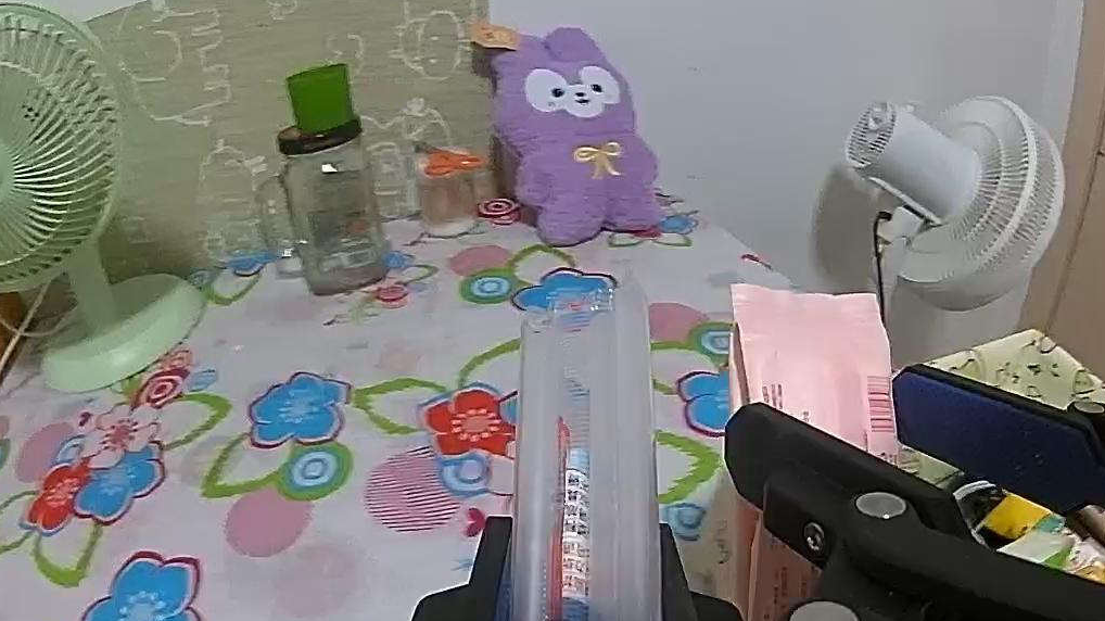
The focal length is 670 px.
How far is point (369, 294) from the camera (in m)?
0.548
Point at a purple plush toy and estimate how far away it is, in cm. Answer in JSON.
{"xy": [560, 114], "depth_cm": 57.9}
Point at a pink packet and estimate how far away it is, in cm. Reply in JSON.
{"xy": [808, 354], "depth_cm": 14.0}
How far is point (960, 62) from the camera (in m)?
0.834
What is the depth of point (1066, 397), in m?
0.269
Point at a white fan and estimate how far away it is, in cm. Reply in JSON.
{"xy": [976, 177], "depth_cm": 68.6}
